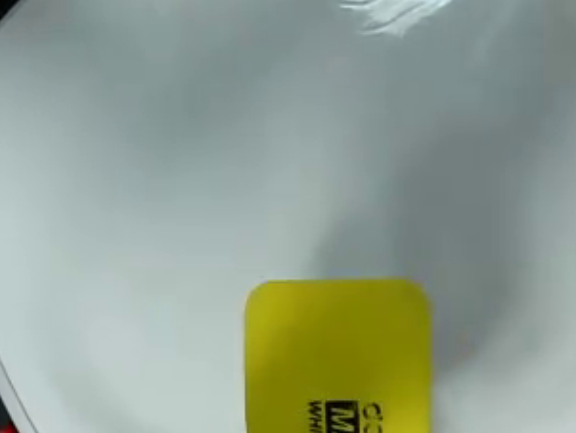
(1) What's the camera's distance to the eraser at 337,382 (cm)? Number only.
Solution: 9.3
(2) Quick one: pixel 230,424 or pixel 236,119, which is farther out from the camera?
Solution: pixel 236,119
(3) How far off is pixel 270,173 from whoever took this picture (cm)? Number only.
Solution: 19.3
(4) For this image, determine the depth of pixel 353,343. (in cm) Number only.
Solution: 9.6
